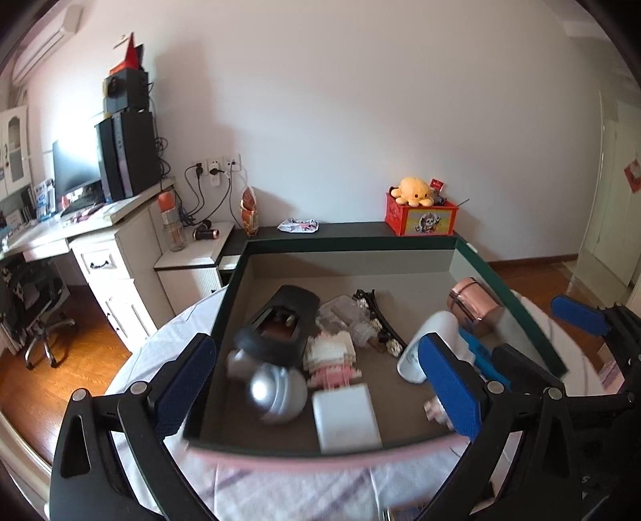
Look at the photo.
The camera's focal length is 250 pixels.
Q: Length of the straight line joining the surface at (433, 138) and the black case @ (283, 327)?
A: approximately 131.8 centimetres
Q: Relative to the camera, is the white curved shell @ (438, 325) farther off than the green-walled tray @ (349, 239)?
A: no
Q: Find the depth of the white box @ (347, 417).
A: approximately 13.5 centimetres
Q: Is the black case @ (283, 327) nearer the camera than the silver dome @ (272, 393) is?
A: no
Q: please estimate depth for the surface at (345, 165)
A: approximately 113.6 centimetres
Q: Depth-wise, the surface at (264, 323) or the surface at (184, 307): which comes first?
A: the surface at (264, 323)
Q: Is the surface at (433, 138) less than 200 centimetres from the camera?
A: yes
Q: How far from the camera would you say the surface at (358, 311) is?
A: approximately 23.1 centimetres
